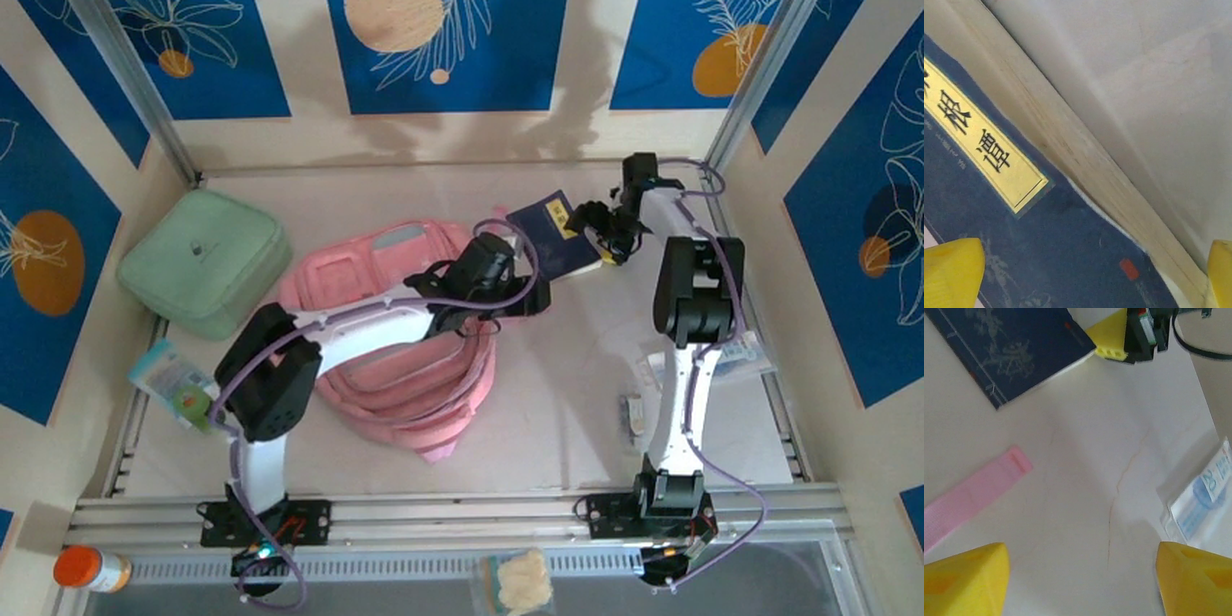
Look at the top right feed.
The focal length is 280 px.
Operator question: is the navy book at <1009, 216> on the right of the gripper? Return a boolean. False
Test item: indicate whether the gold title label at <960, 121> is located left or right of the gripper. Left, that's it.
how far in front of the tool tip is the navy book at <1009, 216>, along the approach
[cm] About 2.4 cm along the axis.
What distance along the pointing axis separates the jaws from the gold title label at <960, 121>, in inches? Close to 1.3 in.
